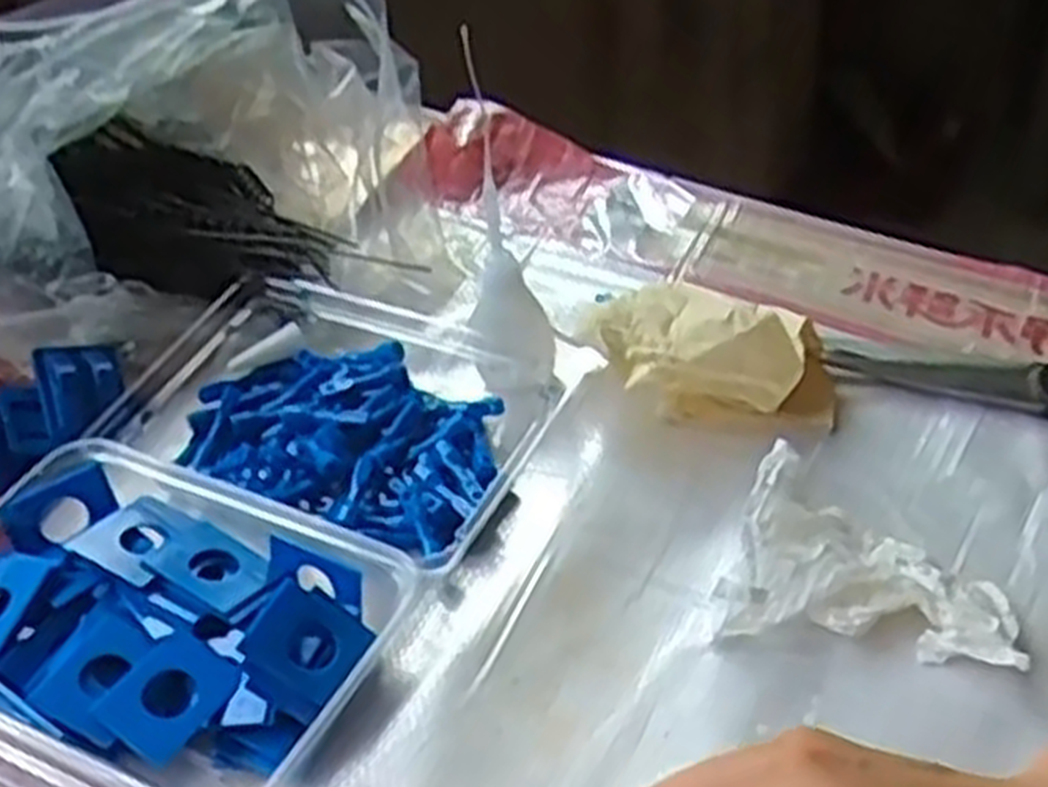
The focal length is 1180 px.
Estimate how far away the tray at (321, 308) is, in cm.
49.5
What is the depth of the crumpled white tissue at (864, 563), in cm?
41.1
